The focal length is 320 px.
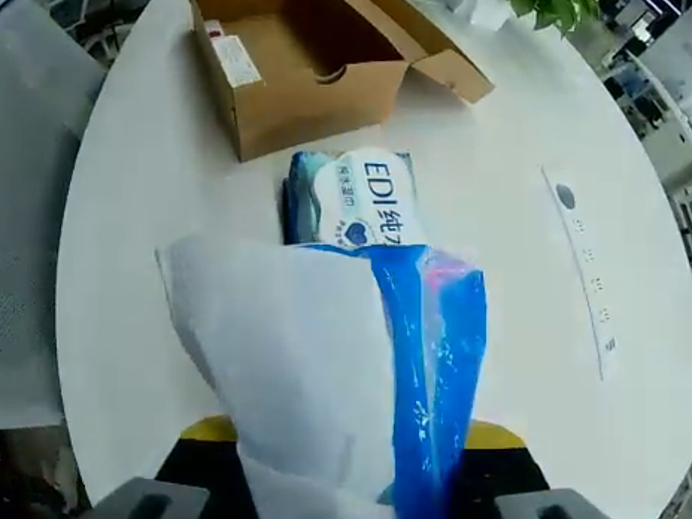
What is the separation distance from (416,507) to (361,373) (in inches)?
1.55

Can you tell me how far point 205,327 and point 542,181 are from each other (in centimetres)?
42.1

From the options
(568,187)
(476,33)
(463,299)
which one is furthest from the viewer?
(476,33)

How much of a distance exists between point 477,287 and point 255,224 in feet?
0.65

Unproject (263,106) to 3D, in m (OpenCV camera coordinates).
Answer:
(-0.063, -0.117, 0.214)

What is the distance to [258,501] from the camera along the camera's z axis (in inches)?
2.22

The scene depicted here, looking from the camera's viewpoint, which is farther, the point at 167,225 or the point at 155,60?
the point at 155,60

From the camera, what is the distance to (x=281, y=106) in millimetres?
224

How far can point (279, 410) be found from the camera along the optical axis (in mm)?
63

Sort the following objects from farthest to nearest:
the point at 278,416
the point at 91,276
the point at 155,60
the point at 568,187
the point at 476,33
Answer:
the point at 476,33 → the point at 568,187 → the point at 155,60 → the point at 91,276 → the point at 278,416

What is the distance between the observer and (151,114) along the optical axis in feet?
0.88

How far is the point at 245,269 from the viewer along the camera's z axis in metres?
0.07

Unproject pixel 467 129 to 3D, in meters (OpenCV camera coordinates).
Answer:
(0.149, -0.163, 0.345)

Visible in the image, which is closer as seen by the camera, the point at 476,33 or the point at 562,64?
the point at 476,33

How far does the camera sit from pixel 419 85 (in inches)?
14.01

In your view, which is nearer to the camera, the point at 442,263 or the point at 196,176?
the point at 442,263

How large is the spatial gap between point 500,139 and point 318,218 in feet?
0.99

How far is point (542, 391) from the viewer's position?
0.25 metres

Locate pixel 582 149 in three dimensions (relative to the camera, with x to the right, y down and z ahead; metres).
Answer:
(0.412, -0.198, 0.414)

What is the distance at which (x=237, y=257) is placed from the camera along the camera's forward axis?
0.08 metres

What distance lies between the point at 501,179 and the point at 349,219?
0.23 meters

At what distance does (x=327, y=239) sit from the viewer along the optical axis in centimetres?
18.6

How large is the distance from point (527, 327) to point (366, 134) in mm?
254
